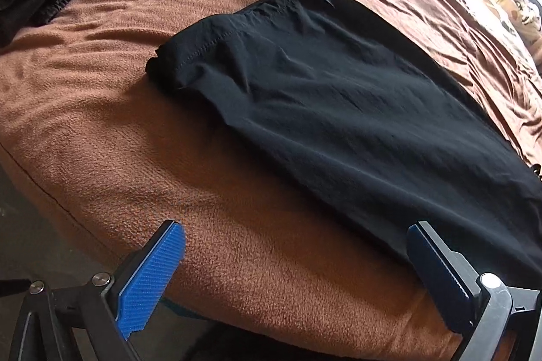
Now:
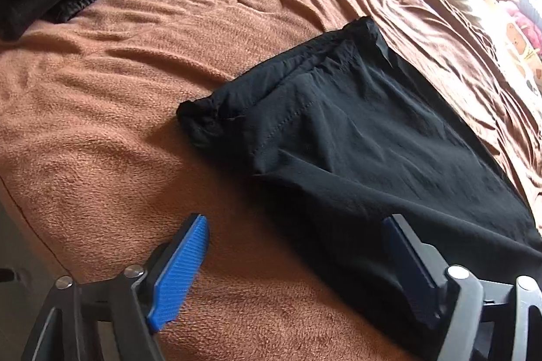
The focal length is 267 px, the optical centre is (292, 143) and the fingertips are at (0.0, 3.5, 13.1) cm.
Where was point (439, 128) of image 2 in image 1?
[387, 57]
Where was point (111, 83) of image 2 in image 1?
[92, 58]
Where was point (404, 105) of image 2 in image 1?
[345, 39]
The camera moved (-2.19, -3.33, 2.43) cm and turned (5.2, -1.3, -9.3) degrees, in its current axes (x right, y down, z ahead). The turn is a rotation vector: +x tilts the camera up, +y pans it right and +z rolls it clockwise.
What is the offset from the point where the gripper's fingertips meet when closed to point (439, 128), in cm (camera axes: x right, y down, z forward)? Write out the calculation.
Match in image 1: (387, 57)
Lens distortion: too large to triangulate
Estimated depth ≈ 24.0 cm
Right of the camera ≈ 14.7 cm
Down from the camera ≈ -1.6 cm
From the fingertips = (right, down, depth) − fingertips = (14.7, -1.6, 24.0) − (0.0, 3.5, 13.1) = (14.7, -5.1, 10.9) cm
Between the fingers? no
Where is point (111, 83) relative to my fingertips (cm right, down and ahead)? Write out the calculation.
Match in image 1: (92, 58)
Lens distortion: too large to triangulate
Estimated depth ≈ 12.5 cm
Right of the camera ≈ -10.5 cm
Down from the camera ≈ -3.5 cm
From the fingertips = (right, down, depth) − fingertips = (-10.5, -3.5, 12.5) − (0.0, 3.5, 13.1) = (-10.5, -7.0, -0.6) cm
Between the fingers? no
